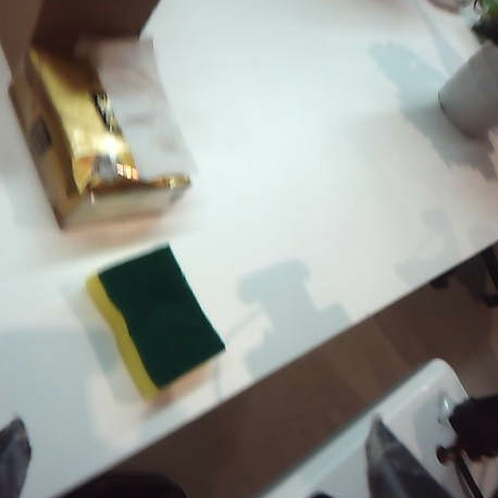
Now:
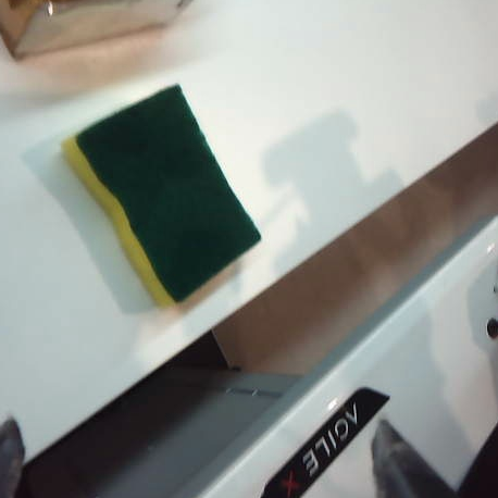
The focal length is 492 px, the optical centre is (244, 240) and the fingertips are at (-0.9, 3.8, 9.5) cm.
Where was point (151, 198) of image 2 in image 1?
[145, 314]
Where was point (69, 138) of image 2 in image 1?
[91, 275]
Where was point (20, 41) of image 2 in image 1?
[67, 217]
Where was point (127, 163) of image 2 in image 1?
[130, 290]
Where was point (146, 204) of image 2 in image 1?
[141, 318]
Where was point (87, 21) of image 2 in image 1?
[111, 206]
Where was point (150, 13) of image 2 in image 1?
[152, 203]
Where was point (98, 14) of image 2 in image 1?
[119, 202]
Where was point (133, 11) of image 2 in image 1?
[141, 202]
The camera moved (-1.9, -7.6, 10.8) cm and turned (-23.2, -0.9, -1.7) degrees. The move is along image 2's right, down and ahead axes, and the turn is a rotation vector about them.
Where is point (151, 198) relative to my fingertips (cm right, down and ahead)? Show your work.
In image 1: (145, 314)
Lens distortion: small
With the camera's turn undone = (145, 314) rotated by (23.2, 0.9, 1.7) degrees = (152, 109)
Shift in y = 109 - 198 = -89 px
Pixels from centre = 109 - 240 = -131 px
Depth = (focal length * move down - pixels from centre * move ahead) / shift = (492 * (-7.6) - (-131) * 10.8) / (-89) = (-3739.2 - (-1414.8)) / (-89) = -2324.4 / (-89) = 26.1 cm
Right of the camera = (x - centre x) * depth / focal length = (151 - 244) * 26.1 / 492 = -4.9 cm
Down from the camera = (y - centre y) * depth / focal length = (198 - 240) * 26.1 / 492 = -2.2 cm
Offset = (right, down, depth) - fingertips = (-4.9, -2.2, 26.1) - (-0.9, 3.8, 9.5) = (-4.0, -6.0, 16.6) cm
Between the fingers? no
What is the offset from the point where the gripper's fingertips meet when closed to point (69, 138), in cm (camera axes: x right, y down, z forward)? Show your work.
In image 1: (91, 275)
Lens distortion: small
With the camera's turn undone = (91, 275) rotated by (23.2, 0.9, 1.7) degrees = (93, 65)
Shift in y = 65 - 138 = -73 px
Pixels from centre = 65 - 240 = -175 px
Depth = (focal length * move down - pixels from centre * move ahead) / shift = (492 * (-7.6) - (-175) * 10.8) / (-73) = (-3739.2 - (-1890)) / (-73) = -1849.2 / (-73) = 25.3 cm
Right of the camera = (x - centre x) * depth / focal length = (69 - 244) * 25.3 / 492 = -9.0 cm
Down from the camera = (y - centre y) * depth / focal length = (138 - 240) * 25.3 / 492 = -5.2 cm
Offset = (right, down, depth) - fingertips = (-9.0, -5.2, 25.3) - (-0.9, 3.8, 9.5) = (-8.1, -9.0, 15.8) cm
Between the fingers? no
